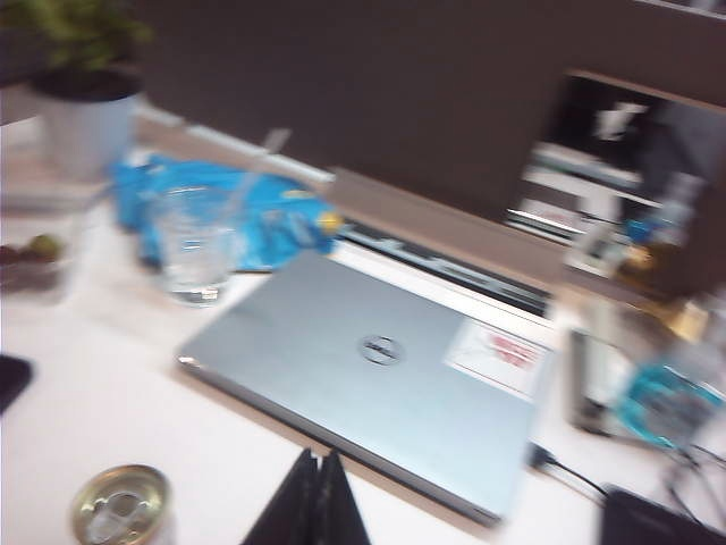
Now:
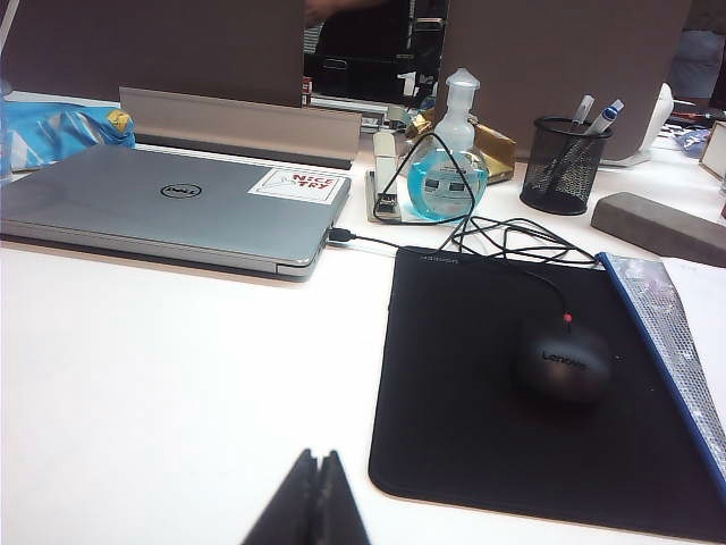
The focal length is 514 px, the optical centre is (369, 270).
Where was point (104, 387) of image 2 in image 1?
out of view
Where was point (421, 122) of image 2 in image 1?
[637, 254]
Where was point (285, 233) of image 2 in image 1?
[484, 455]
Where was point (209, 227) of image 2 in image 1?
[407, 427]
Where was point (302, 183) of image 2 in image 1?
[503, 354]
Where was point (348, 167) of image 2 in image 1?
[546, 310]
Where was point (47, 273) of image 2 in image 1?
[252, 452]
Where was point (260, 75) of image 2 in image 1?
[470, 181]
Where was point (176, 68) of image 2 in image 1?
[386, 155]
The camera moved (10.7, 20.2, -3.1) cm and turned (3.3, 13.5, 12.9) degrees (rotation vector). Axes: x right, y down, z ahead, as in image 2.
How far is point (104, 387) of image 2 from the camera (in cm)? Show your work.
Same point in image 1: out of view, so can't triangulate
Depth ≈ 31.6 cm
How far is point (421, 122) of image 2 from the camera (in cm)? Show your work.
Same point in image 1: (637, 254)
Lens distortion: small
Without the rotation = (637, 254) rotated by (-3.3, -13.5, -12.9) degrees = (492, 242)
Shift in y = 242 - 122 = 120 px
Pixels from centre = 242 - 270 = -28 px
Depth = (focal length · move down - pixels from centre · move ahead) / shift = (514 · 20.2 - (-28) · (-3.1)) / 120 = (10382.8 - 86.8) / 120 = 10296 / 120 = 85.8 cm
